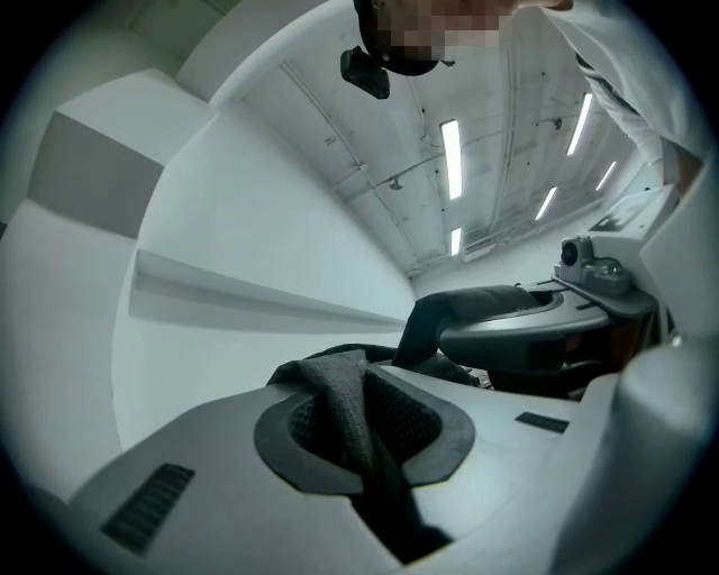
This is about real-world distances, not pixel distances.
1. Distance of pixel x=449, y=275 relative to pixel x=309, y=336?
409.0 centimetres or so.
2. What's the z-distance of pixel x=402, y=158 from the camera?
201.9 centimetres.
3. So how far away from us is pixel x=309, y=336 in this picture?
The depth is 97.5 centimetres.
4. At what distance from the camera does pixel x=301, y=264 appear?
It's 102.5 centimetres away.
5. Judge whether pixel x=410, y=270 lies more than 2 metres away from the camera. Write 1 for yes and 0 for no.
1
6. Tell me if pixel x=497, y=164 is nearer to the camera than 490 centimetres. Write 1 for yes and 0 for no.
1
